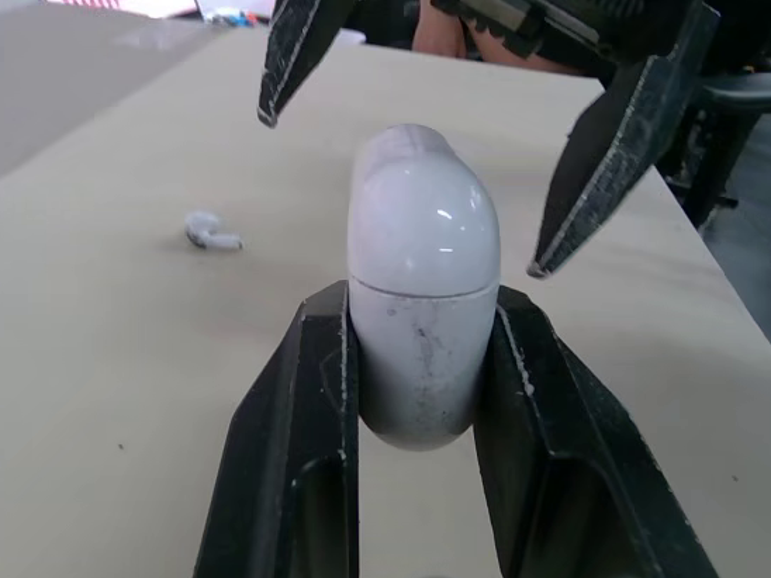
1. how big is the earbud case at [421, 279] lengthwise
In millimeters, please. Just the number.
46
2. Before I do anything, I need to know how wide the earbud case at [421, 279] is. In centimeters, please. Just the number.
1.9
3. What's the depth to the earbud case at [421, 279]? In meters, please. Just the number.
0.067
